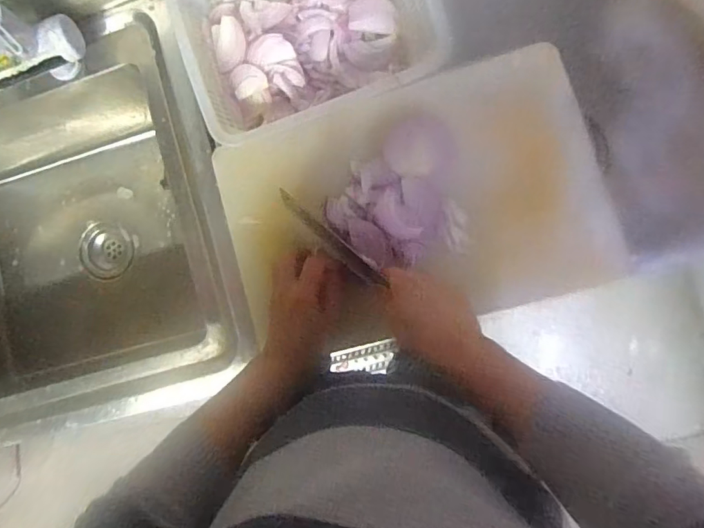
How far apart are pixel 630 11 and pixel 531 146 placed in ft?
0.714

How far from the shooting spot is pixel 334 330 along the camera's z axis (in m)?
0.529

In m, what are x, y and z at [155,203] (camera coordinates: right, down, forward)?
(-0.370, -0.113, 0.890)

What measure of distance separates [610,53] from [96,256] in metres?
0.897

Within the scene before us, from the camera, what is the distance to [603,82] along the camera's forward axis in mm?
645

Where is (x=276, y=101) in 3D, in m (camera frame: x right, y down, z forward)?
(-0.096, -0.206, 0.610)

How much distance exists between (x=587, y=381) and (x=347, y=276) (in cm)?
106.6

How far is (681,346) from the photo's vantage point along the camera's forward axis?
4.352 feet

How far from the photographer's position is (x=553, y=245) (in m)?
0.640

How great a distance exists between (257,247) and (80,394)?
314 millimetres

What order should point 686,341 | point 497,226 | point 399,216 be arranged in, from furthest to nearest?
point 686,341
point 497,226
point 399,216

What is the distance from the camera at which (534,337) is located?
1.392 metres

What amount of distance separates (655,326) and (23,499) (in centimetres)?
175.9

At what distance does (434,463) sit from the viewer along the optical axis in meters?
0.378

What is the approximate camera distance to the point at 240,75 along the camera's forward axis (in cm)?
60.1

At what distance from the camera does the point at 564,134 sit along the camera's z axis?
616 mm

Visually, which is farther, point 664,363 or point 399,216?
point 664,363

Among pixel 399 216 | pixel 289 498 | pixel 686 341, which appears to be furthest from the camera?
pixel 686 341

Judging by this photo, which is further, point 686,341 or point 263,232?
point 686,341

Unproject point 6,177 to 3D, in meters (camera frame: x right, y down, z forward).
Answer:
(-0.671, -0.168, 0.886)

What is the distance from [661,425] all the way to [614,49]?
1.055 m

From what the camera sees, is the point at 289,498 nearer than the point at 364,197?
Yes

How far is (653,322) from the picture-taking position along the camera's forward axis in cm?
133.0
